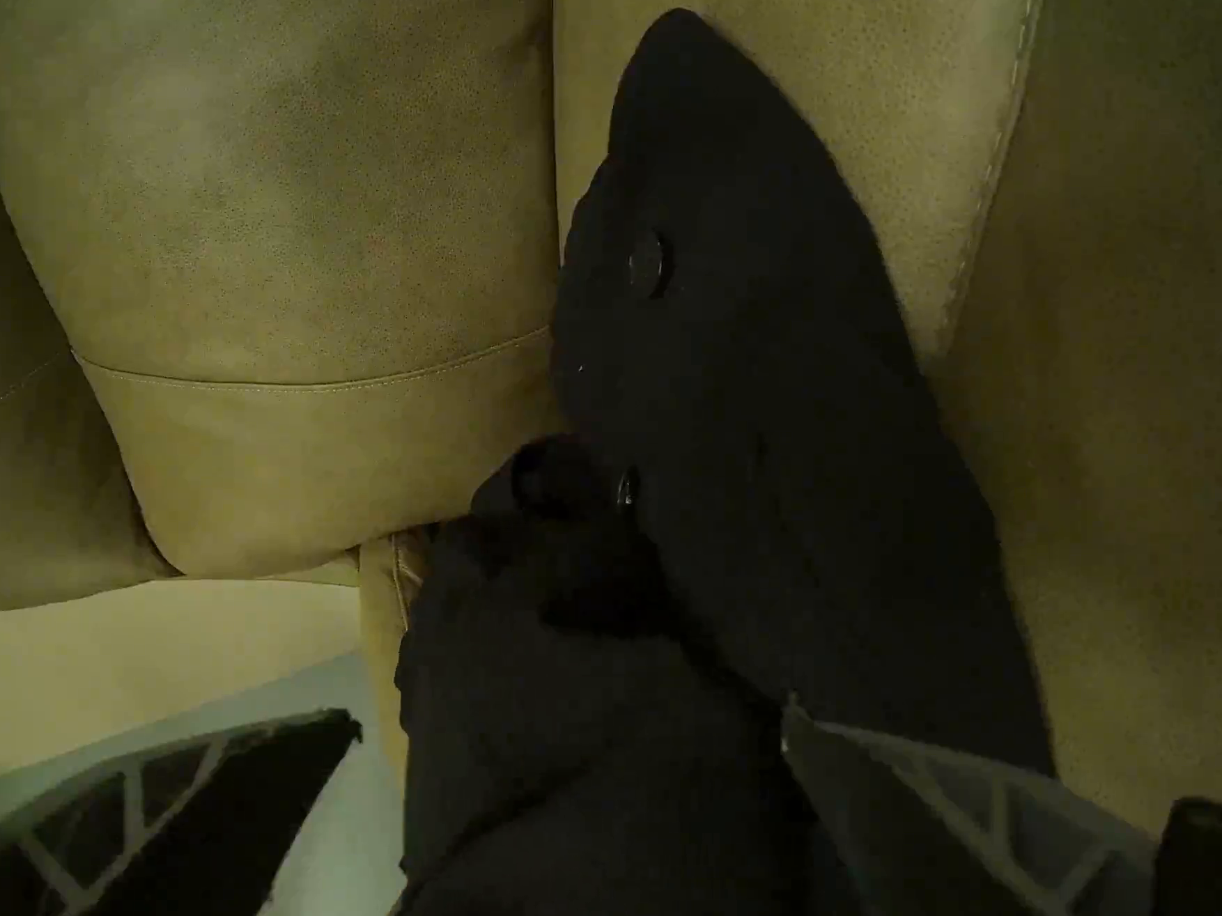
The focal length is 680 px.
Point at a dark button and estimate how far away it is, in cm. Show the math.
Location: (652, 249)
Edge pixels: (649, 228), (649, 298)
Size in pixels = 298 − 228 = 70 px
True size ≈ 2.3 cm
Distance = focal length × true size / size in pixels = 680 × 2.3 / 70 = 22.3 cm
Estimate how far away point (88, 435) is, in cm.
50.6
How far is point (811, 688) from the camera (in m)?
0.185
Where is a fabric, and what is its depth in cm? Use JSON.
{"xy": [262, 91], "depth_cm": 30.5}
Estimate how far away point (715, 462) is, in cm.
21.4
